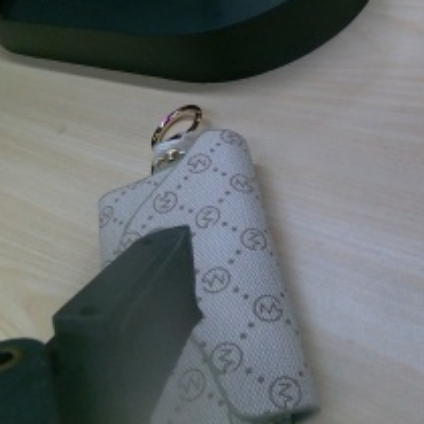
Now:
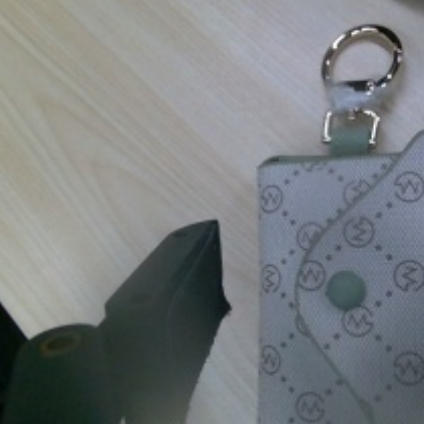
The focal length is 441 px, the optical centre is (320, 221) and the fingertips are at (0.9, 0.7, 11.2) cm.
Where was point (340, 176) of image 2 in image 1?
[154, 182]
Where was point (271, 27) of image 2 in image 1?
[117, 135]
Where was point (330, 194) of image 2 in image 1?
[147, 194]
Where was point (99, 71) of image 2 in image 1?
out of view
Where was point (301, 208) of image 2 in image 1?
[126, 211]
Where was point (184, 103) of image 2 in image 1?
[51, 201]
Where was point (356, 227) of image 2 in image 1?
[162, 199]
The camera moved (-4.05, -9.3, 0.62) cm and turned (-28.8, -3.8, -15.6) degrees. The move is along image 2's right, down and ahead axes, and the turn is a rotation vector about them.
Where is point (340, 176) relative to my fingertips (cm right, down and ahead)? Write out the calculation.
In image 1: (154, 182)
Lens distortion: small
With the camera's turn undone = (154, 182) rotated by (28.8, 3.8, 15.6) degrees = (208, -121)
Disparity in y = -121 - 176 = -297 px
Pixels from centre = -121 - 221 = -342 px
Depth = (focal length * move down - pixels from centre * move ahead) / disparity = (441 * (-9.3) - (-342) * 0.62) / (-297) = (-4101.3 - (-212.04)) / (-297) = -3889.26 / (-297) = 13.1 cm
Right of the camera = (x - centre x) * depth / focal length = (340 - 320) * 13.1 / 441 = 0.6 cm
Down from the camera = (y - centre y) * depth / focal length = (176 - 221) * 13.1 / 441 = -1.3 cm
Offset = (right, down, depth) - fingertips = (0.6, -1.3, 13.1) - (0.9, 0.7, 11.2) = (-0.3, -2.0, 1.9) cm
Between the fingers? no
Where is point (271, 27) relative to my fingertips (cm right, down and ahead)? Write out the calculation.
In image 1: (117, 135)
Lens distortion: small
With the camera's turn undone = (117, 135) rotated by (28.8, 3.8, 15.6) degrees = (169, -207)
Disparity in y = -207 - 27 = -234 px
Pixels from centre = -207 - 221 = -428 px
Depth = (focal length * move down - pixels from centre * move ahead) / disparity = (441 * (-9.3) - (-428) * 0.62) / (-234) = (-4101.3 - (-265.36)) / (-234) = -3835.94 / (-234) = 16.4 cm
Right of the camera = (x - centre x) * depth / focal length = (271 - 320) * 16.4 / 441 = -1.8 cm
Down from the camera = (y - centre y) * depth / focal length = (27 - 221) * 16.4 / 441 = -7.2 cm
Offset = (right, down, depth) - fingertips = (-1.8, -7.2, 16.4) - (0.9, 0.7, 11.2) = (-2.7, -7.9, 5.2) cm
Between the fingers? no
